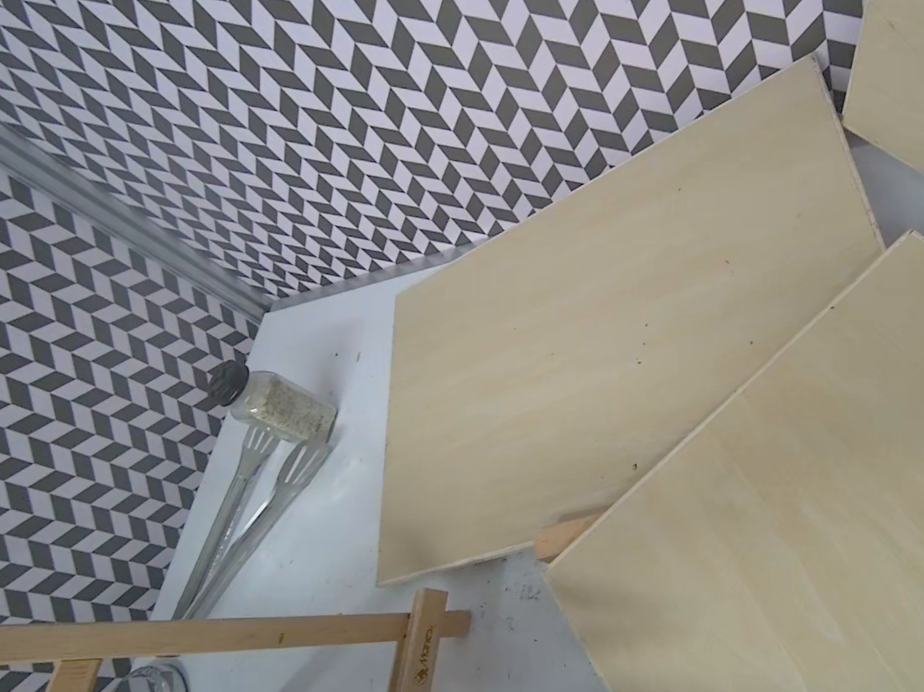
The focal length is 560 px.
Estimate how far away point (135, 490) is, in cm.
74.9
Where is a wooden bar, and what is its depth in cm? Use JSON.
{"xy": [288, 633], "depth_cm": 32.5}
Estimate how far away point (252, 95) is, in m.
0.536
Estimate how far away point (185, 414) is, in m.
0.814
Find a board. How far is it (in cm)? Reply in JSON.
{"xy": [578, 340], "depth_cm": 42.9}
